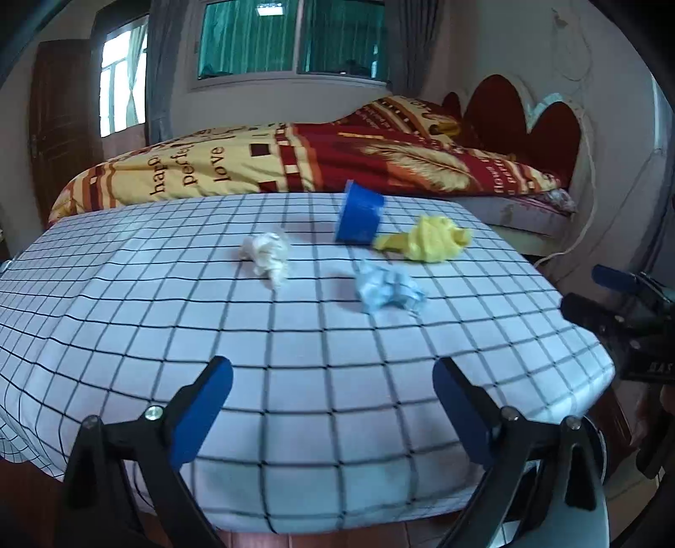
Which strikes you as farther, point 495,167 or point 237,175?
point 495,167

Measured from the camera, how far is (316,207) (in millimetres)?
457

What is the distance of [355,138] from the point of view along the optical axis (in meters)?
0.646

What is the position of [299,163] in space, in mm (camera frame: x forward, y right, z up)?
(529, -69, 278)

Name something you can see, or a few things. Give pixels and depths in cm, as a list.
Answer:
- crumpled white tissue (267, 253): 26.9 cm
- yellow knitted cloth (426, 240): 29.2 cm
- bench (127, 295): 23.3 cm
- crumpled pale-blue paper wad (388, 289): 24.1 cm
- checked tablecloth (295, 346): 20.6 cm
- tipped blue plastic cup (359, 215): 30.4 cm

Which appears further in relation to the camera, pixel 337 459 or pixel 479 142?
pixel 479 142

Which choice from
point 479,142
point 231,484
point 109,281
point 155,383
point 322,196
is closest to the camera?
point 231,484

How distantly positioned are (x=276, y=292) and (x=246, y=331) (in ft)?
0.197

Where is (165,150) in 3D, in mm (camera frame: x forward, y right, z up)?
(523, -450, 373)

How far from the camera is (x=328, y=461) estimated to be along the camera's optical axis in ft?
0.431

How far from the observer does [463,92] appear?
4.126ft

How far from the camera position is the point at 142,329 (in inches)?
7.86

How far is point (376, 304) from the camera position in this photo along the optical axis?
0.803 feet

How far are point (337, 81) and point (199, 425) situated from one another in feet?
7.136

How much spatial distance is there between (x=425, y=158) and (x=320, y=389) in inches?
25.00

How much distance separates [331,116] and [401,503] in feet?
6.909

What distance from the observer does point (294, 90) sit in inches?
59.66

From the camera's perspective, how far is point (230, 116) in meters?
1.550
